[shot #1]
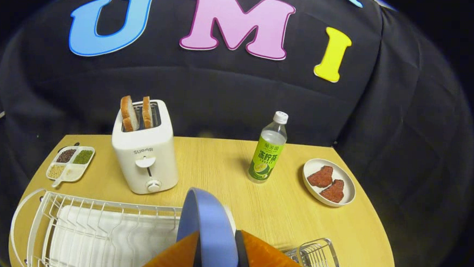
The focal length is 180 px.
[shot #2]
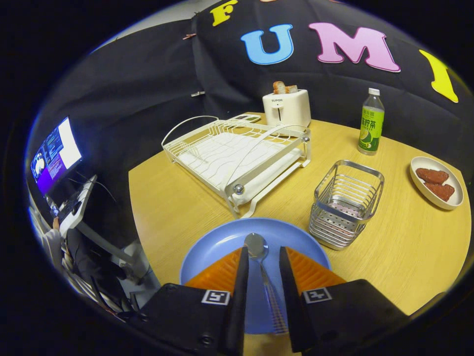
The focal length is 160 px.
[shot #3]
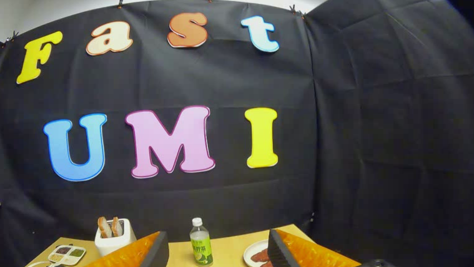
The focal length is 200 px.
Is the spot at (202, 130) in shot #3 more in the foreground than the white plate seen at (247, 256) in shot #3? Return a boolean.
False
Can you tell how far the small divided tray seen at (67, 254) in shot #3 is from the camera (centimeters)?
43.1
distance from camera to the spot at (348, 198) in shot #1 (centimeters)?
42.5
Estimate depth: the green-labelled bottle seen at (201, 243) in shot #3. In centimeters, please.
51.2
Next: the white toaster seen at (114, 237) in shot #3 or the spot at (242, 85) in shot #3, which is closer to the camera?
white toaster seen at (114, 237) in shot #3
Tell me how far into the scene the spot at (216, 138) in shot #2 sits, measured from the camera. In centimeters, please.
61.8
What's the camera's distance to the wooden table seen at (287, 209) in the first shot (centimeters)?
38.1
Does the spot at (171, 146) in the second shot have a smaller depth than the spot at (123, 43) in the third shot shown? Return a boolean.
True
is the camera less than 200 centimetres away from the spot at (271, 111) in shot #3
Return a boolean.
True
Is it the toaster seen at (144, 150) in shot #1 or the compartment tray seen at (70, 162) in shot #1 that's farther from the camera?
compartment tray
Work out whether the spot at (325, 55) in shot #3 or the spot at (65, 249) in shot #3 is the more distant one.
spot at (325, 55) in shot #3
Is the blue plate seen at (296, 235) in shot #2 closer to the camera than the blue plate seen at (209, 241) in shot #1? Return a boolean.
False
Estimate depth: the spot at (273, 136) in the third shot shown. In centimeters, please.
93.3
